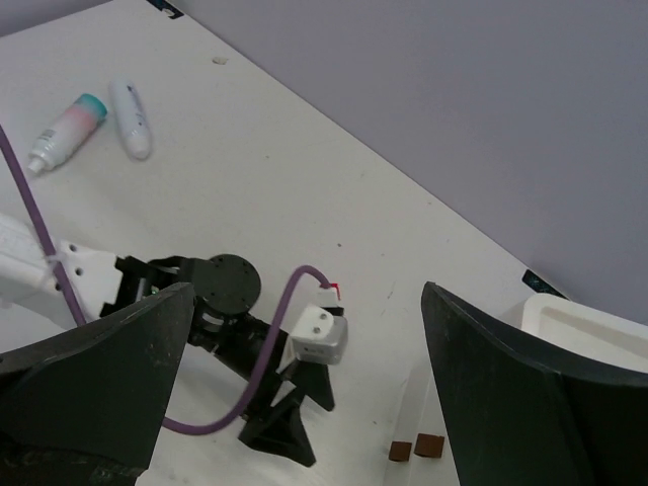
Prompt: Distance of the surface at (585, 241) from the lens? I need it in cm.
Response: It's roughly 61.7 cm from the lens.

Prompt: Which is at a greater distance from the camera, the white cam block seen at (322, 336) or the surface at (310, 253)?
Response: It would be the surface at (310, 253).

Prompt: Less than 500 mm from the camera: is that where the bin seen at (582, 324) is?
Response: yes

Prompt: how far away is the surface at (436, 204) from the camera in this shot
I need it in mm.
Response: About 735 mm.

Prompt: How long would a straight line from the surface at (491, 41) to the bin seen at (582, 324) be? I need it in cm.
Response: About 38.8 cm.

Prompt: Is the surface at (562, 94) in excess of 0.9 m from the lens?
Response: no

